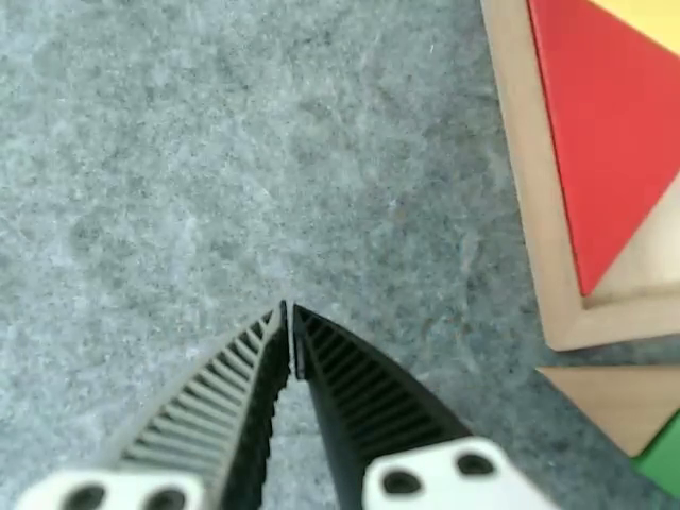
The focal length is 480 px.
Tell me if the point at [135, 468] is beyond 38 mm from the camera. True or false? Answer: True.
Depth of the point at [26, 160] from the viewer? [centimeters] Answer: Its depth is about 14.2 cm.
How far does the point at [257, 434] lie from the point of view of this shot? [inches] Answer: Close to 3.6 in.
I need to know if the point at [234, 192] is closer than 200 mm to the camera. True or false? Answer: True.
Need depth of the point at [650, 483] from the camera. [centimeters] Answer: The camera is 14.0 cm from the point at [650, 483].
